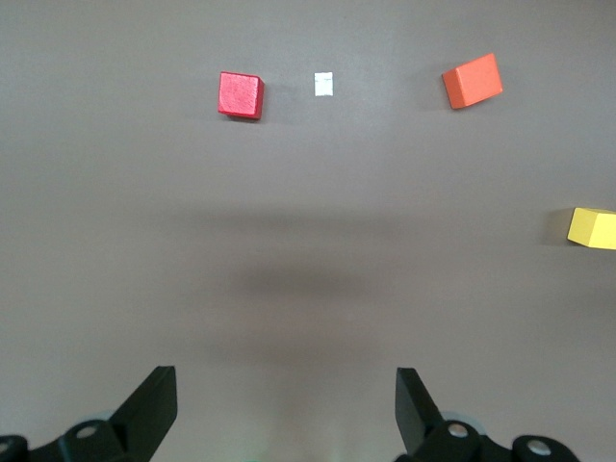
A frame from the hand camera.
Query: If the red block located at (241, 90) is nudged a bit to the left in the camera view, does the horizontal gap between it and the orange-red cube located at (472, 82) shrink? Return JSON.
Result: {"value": "no"}
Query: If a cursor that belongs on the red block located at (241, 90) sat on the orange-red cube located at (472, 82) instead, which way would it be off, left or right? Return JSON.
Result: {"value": "right"}
